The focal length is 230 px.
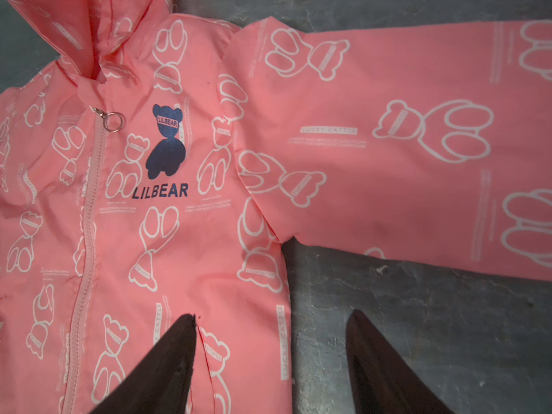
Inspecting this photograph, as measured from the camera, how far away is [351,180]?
0.169 m

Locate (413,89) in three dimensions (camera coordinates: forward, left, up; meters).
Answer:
(0.172, -0.100, 0.080)

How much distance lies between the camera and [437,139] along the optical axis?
0.161 meters

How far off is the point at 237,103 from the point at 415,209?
0.154 m

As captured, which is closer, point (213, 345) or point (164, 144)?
point (213, 345)

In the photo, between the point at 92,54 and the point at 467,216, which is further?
the point at 92,54

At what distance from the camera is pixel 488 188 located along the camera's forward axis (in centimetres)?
14.9

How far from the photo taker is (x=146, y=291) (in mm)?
195

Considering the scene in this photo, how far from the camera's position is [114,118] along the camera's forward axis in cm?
24.4

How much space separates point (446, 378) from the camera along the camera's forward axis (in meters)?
0.140

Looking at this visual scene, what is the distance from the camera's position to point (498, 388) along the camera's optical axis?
0.133m

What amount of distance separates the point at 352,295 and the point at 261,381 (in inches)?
3.10

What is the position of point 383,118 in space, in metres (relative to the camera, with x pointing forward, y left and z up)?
(0.173, -0.079, 0.061)

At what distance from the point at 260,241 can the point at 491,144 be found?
161 mm

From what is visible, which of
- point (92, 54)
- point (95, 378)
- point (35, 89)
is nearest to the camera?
point (95, 378)

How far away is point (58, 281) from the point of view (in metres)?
0.234

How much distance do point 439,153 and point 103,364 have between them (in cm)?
31.2
